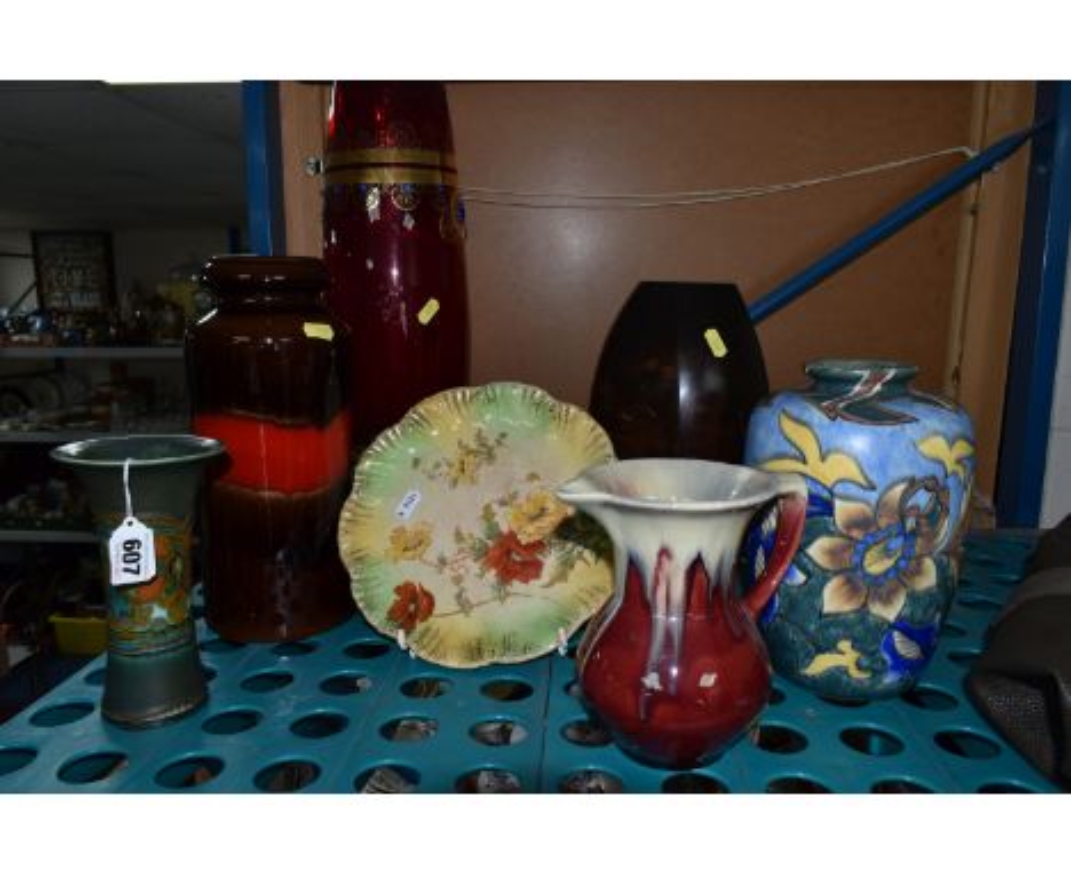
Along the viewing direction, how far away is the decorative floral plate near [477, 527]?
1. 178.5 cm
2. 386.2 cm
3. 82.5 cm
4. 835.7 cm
3.
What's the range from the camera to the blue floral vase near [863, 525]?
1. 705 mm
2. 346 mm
1.
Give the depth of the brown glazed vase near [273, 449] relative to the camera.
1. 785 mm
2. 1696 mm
1.
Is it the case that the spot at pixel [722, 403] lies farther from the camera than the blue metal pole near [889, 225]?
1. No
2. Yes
1.
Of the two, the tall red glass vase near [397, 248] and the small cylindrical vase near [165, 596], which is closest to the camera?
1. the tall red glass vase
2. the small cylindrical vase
2.
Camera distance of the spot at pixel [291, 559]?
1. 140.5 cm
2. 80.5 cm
2.
